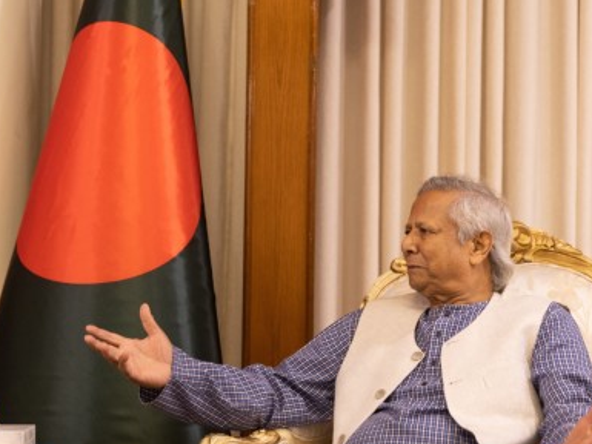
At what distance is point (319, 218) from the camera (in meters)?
3.75

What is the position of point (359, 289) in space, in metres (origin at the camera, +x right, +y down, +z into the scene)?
(0.20, 0.21, 3.80)

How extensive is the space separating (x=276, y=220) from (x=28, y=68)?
925mm

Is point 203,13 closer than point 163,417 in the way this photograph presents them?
No

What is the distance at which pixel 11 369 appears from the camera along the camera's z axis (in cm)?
304

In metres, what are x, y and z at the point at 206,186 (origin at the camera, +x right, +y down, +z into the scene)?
(-0.27, -0.11, 3.76)

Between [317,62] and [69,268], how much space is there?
3.15 feet

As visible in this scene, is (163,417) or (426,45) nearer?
(163,417)

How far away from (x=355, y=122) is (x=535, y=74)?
59 cm

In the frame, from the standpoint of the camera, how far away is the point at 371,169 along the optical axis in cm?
376

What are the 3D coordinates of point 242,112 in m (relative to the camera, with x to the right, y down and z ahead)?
(-0.17, -0.34, 3.75)

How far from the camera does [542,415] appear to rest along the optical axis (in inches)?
94.6

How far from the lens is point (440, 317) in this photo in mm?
2583

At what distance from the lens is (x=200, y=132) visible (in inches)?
148

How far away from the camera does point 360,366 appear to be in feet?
8.46

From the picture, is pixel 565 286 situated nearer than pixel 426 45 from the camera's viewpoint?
Yes

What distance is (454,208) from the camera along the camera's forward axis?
2.58 metres

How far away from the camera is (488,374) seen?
2.42 m

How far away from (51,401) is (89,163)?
60cm

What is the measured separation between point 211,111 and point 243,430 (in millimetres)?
1395

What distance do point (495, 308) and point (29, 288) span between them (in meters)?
1.20
